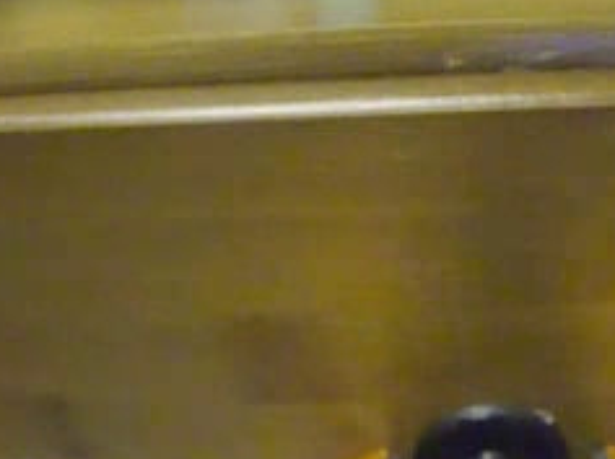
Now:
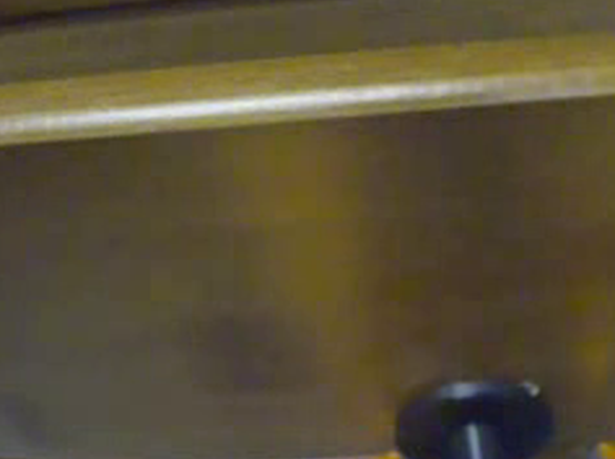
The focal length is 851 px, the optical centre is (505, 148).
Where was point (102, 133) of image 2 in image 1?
moved
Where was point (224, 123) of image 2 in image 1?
moved
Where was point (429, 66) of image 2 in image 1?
moved
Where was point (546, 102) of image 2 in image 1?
moved
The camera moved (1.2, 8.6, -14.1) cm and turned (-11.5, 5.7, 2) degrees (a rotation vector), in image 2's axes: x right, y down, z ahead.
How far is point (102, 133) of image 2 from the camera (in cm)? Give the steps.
Same point in image 1: it moved, so can't triangulate
Depth: about 10.8 cm
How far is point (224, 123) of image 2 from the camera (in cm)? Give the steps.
Same point in image 1: it moved, so can't triangulate
Depth: about 11.0 cm
